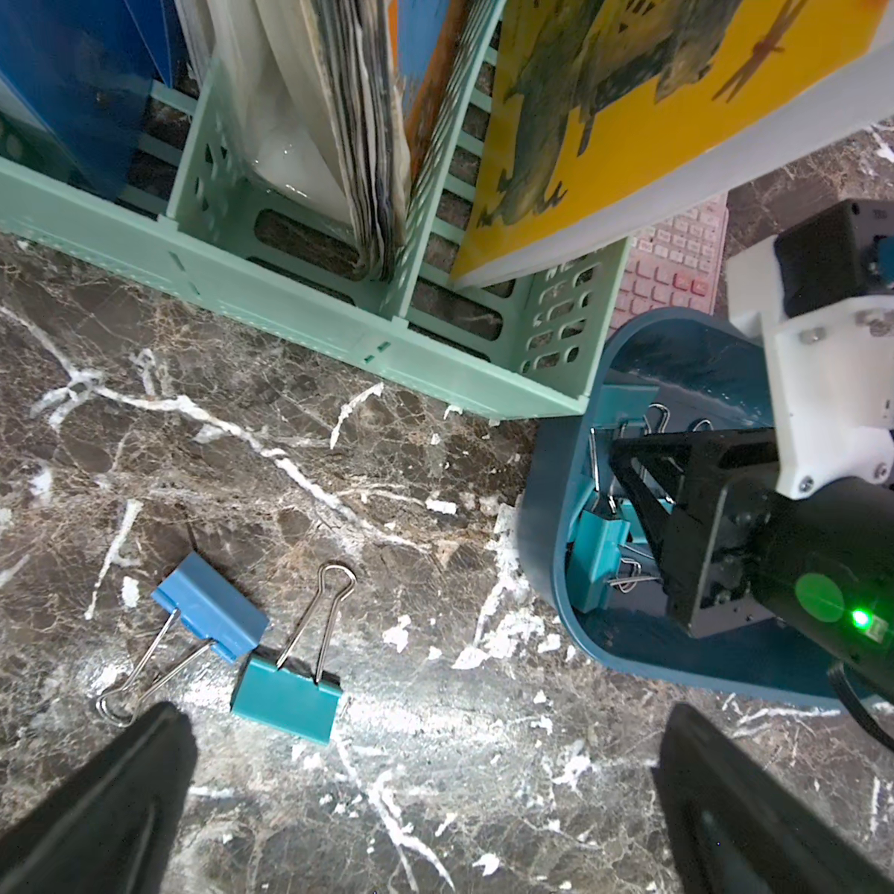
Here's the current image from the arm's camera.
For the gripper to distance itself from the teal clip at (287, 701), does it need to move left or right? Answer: right
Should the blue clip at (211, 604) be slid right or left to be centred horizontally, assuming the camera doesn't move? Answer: right
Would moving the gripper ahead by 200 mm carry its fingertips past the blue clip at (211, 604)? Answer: yes
